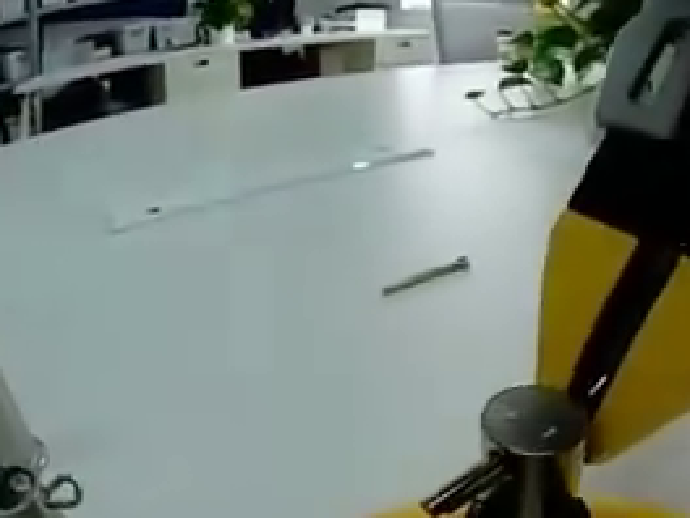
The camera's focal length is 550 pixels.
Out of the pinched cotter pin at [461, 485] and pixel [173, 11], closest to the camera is the pinched cotter pin at [461, 485].
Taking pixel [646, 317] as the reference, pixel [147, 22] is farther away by 451 cm.
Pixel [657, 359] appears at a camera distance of 9 cm.
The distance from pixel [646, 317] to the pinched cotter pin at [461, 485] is 5 cm.
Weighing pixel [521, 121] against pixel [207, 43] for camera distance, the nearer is pixel [521, 121].
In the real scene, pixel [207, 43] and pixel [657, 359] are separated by 359 cm, point to point.
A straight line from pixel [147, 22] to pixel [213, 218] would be 506 cm long.
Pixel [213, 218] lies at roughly 39 cm from the camera.
